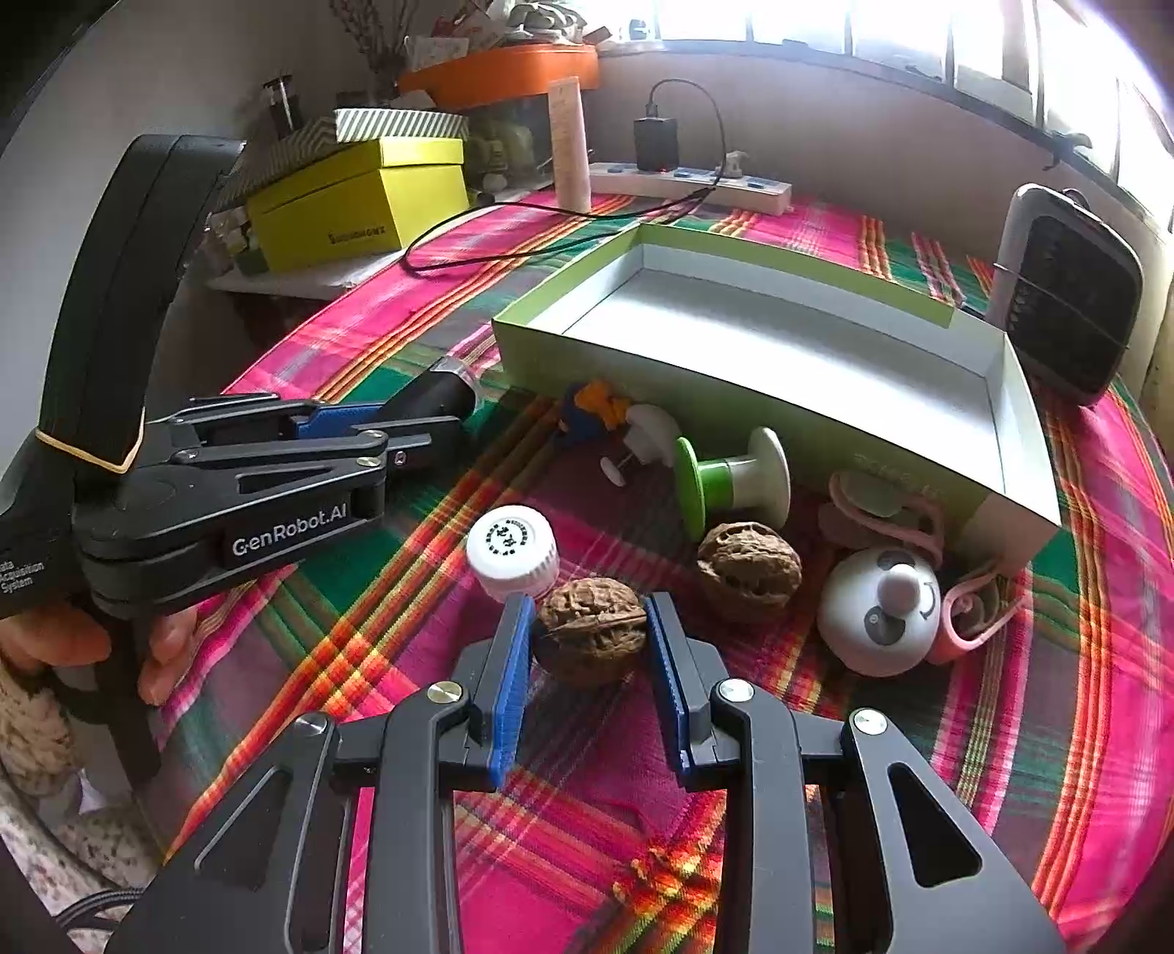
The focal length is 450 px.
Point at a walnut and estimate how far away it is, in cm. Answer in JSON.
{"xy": [588, 641], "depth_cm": 10.2}
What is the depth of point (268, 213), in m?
0.384
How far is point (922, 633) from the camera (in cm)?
9.4
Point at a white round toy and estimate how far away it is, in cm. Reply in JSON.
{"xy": [878, 617], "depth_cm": 10.2}
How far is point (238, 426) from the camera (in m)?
0.127
